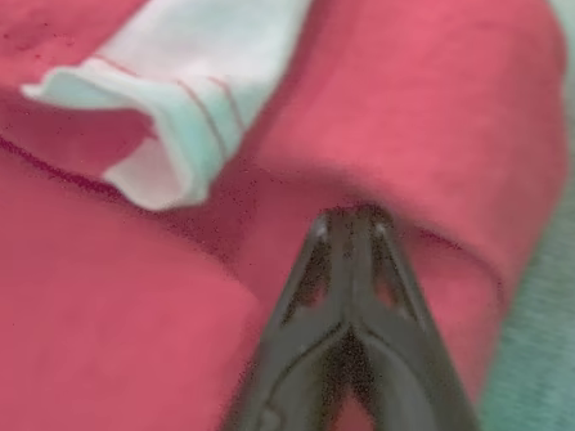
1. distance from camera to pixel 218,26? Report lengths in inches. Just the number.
3.9
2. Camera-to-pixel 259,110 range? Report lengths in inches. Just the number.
3.9
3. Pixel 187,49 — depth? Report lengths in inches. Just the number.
3.9
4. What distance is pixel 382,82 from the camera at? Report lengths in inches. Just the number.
4.1
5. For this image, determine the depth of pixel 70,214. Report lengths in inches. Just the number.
4.1
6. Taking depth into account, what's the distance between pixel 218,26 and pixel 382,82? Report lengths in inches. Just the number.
1.1
